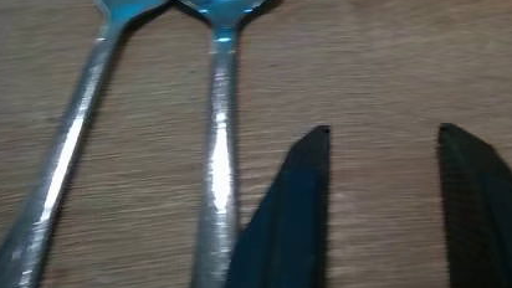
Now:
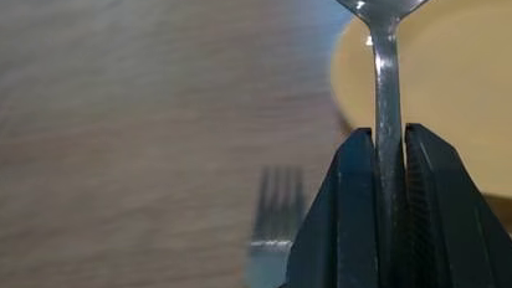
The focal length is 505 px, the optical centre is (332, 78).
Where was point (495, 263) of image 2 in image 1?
on the gripper
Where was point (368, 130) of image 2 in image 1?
on the gripper
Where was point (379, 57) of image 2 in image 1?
moved
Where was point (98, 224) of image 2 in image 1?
out of view
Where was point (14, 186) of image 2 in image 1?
out of view
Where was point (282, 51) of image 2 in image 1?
out of view
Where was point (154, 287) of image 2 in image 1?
out of view
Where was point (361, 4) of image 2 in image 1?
moved
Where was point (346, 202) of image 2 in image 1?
on the gripper
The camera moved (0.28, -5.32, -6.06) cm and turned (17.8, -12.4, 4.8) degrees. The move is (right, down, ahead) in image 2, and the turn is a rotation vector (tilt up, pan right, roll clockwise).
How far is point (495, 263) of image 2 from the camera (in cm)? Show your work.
Same point in image 1: it moves with the camera, so can't triangulate
Depth ≈ 7.2 cm
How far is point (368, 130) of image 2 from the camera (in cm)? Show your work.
Same point in image 1: it moves with the camera, so can't triangulate
Depth ≈ 10.4 cm
